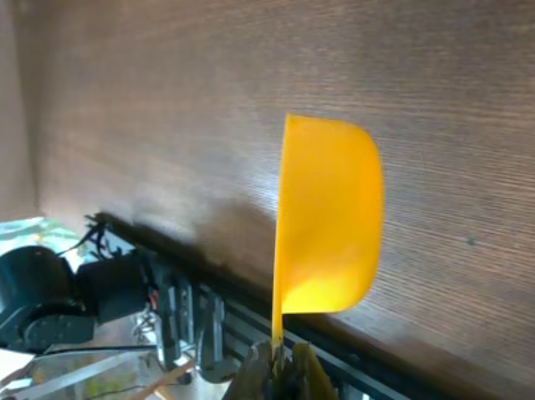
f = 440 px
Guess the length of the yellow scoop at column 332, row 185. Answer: 5.3 cm
